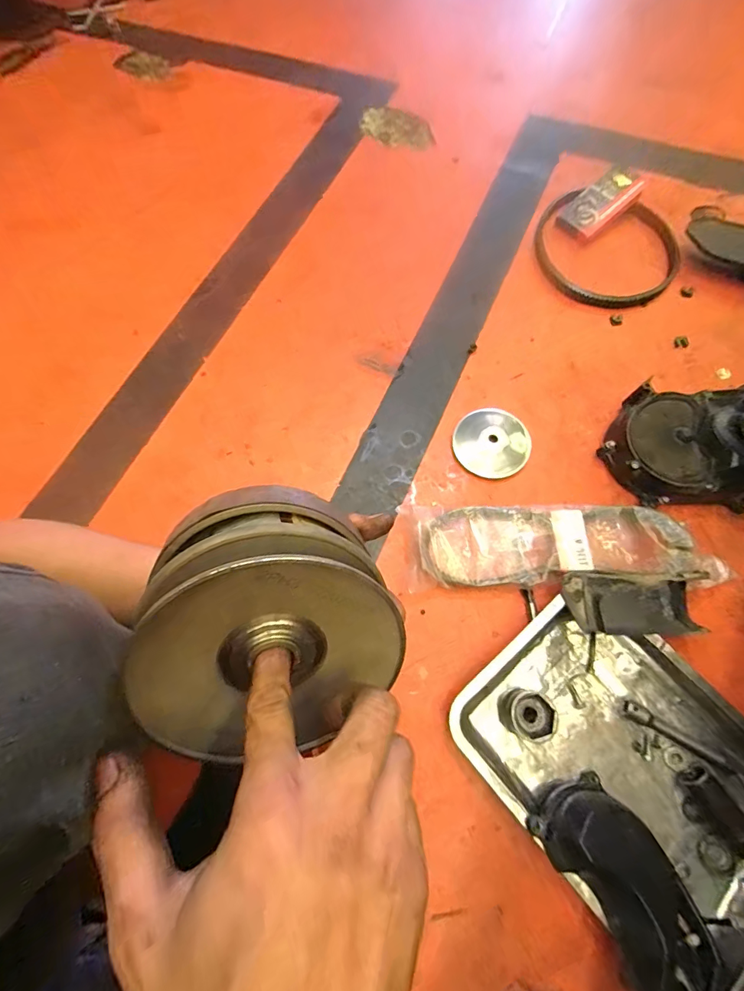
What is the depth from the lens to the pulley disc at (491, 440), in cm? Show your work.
Edges: (451, 444), (531, 444)
Real span across the line of sight ≈ 12.0 cm
Span in the image = 531 − 451 = 80 px
Focal length ≈ 410 px
Distance from the camera = focal length × real span ÷ span in the image = 410 × 12.0 ÷ 80 = 61.5 cm
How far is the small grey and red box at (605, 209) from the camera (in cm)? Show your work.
Edges: (567, 231), (636, 173)
Real span across the line of sight ≈ 16.7 cm
Span in the image = √((636 − 567)² + (231 − 173)²) = 90 px
Distance from the camera = focal length × real span ÷ span in the image = 410 × 16.7 ÷ 90 = 76.1 cm
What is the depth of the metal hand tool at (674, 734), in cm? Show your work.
Edges: (620, 705), (743, 771)
Real span across the line of sight ≈ 16.0 cm
Span in the image = √((743 − 620)² + (771 − 705)²) = 140 px
Distance from the camera = focal length × real span ÷ span in the image = 410 × 16.0 ÷ 140 = 46.9 cm
